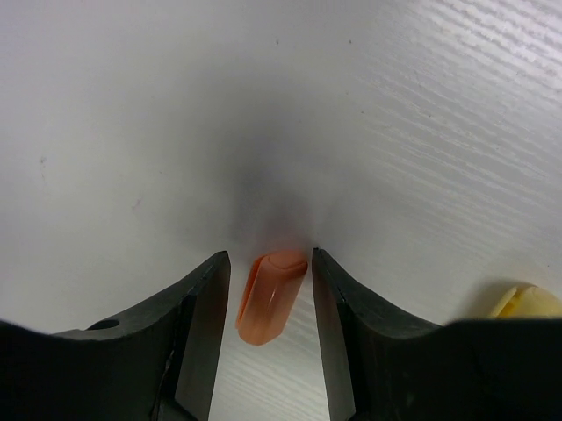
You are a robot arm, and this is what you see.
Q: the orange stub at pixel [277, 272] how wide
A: 2.1cm
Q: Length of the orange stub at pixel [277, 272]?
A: 4.2cm
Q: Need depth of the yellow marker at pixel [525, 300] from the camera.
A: 12.6cm
